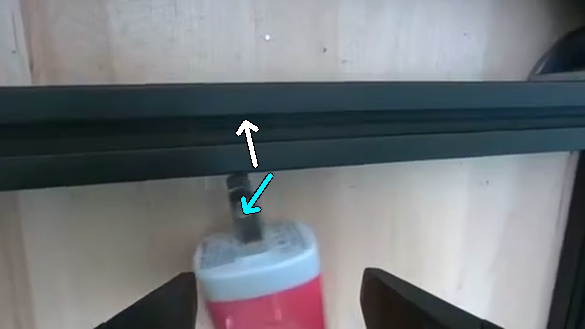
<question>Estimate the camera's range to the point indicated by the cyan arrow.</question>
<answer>10.0 cm</answer>
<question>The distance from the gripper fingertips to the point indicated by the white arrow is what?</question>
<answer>4.5 cm</answer>
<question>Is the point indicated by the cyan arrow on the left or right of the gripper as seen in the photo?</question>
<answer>left</answer>
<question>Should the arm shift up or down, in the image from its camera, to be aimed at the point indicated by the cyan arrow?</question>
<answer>up</answer>
